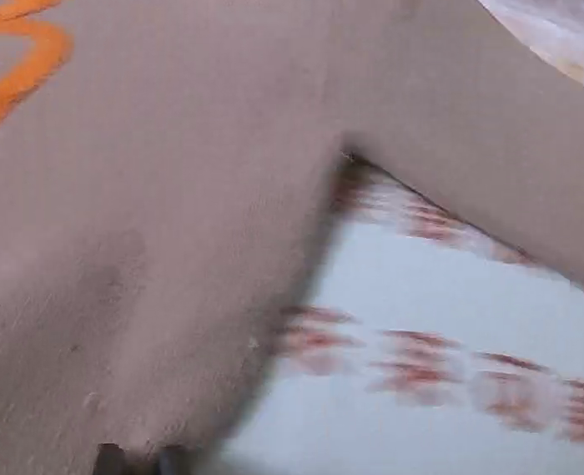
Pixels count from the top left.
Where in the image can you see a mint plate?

I can't tell, because I don't see any mint plate.

